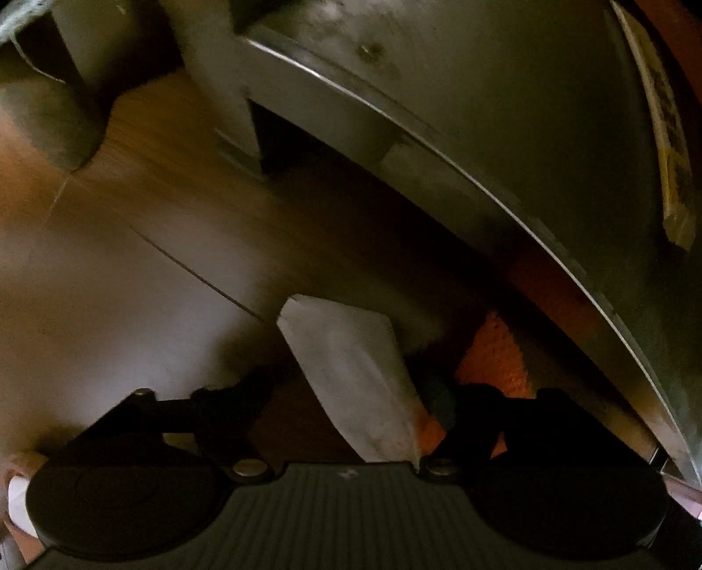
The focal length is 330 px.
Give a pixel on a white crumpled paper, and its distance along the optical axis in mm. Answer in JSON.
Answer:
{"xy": [351, 377], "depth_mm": 158}

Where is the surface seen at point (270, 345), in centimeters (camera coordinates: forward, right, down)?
(18.3, -4.4, 3.2)

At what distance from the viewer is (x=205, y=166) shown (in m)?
0.174

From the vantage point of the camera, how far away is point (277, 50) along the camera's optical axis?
62 millimetres

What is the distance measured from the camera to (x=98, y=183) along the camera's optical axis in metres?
0.161

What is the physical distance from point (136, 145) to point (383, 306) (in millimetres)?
190

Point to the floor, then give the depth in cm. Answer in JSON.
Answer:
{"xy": [109, 285], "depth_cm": 16.6}

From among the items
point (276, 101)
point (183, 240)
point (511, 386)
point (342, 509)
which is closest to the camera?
point (342, 509)

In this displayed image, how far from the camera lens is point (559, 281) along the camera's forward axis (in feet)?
0.291

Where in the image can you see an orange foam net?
[491,355]

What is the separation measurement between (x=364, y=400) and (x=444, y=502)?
10.9 cm

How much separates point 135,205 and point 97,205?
0.032m

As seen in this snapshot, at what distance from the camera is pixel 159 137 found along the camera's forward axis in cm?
16.8

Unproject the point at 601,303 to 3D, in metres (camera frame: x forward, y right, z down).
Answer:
(0.088, 0.087, 0.005)

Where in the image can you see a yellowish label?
[667,131]

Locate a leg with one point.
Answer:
(228,87)

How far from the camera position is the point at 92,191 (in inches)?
6.34

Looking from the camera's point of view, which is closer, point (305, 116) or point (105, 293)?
point (305, 116)

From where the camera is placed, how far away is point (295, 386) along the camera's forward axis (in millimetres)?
186

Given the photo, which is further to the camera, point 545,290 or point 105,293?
point 105,293

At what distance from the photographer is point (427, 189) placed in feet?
0.293

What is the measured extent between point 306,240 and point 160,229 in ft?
0.292
